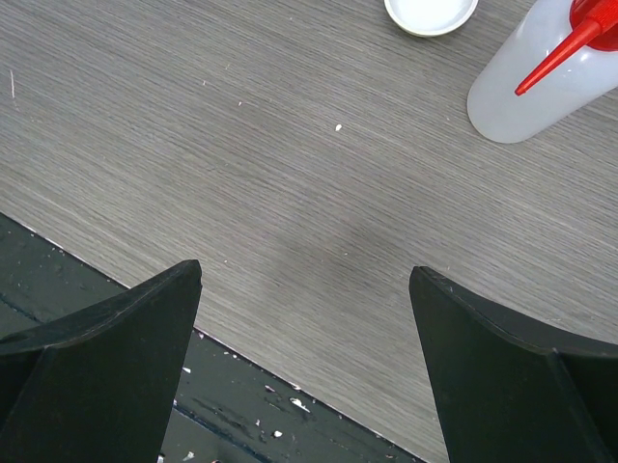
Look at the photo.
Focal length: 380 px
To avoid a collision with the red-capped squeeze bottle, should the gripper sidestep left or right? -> left
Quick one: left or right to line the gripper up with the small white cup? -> right
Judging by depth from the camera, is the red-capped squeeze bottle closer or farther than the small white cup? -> closer
